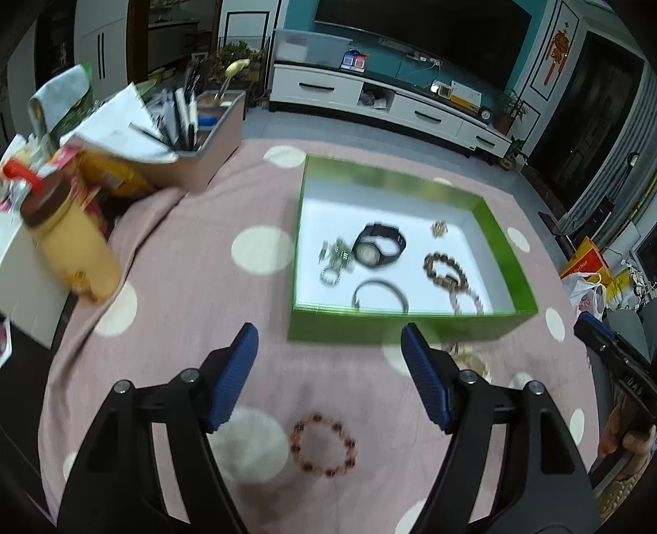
Between point (x=243, y=225) and the green box at (x=393, y=325), the more distant from the lens is point (x=243, y=225).
The pink dotted cloth at (x=184, y=288) is at a depth of 22.9 centimetres.
The distance from the pink dotted cloth at (x=184, y=288) to the green box at (x=393, y=325) is 20.5 centimetres.
Looking at point (x=512, y=188) and point (x=136, y=153), what sits nearer the lens is point (x=136, y=153).
Point (x=223, y=56) has a depth from the camera of 117.4 centimetres.
